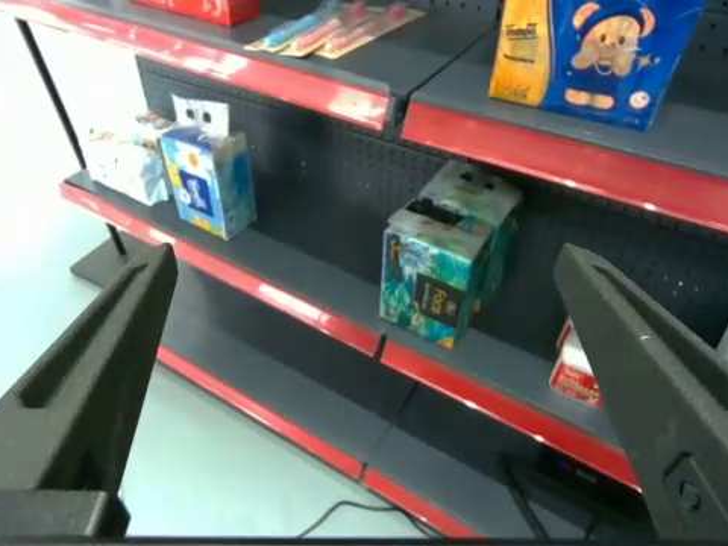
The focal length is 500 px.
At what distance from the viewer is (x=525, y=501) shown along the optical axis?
0.96 meters

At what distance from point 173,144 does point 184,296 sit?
1.818 feet

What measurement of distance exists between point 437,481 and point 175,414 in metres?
0.63

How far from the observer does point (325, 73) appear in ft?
1.87

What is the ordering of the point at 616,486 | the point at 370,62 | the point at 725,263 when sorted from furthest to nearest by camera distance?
the point at 616,486
the point at 725,263
the point at 370,62

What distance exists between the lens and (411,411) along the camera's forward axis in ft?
3.57

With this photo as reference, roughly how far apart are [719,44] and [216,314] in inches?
43.22

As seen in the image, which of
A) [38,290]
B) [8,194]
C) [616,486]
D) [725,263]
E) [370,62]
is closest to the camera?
[370,62]

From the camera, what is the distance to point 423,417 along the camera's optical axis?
108.1 cm

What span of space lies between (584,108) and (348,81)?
9.71 inches

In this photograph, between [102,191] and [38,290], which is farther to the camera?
[38,290]

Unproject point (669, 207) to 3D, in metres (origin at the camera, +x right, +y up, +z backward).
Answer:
(0.267, 0.058, -0.454)

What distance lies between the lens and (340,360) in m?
1.18

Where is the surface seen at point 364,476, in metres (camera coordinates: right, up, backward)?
(-0.001, -0.414, -1.005)

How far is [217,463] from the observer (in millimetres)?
1086

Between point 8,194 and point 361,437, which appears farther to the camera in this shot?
point 8,194

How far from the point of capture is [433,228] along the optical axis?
2.290ft

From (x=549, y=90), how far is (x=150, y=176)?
77.5cm

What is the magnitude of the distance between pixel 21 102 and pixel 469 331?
2.54 metres

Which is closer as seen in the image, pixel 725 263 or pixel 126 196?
pixel 725 263

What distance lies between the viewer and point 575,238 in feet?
2.71

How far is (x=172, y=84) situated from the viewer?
1.14 meters

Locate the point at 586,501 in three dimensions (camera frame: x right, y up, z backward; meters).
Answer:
(0.416, -0.430, -0.957)
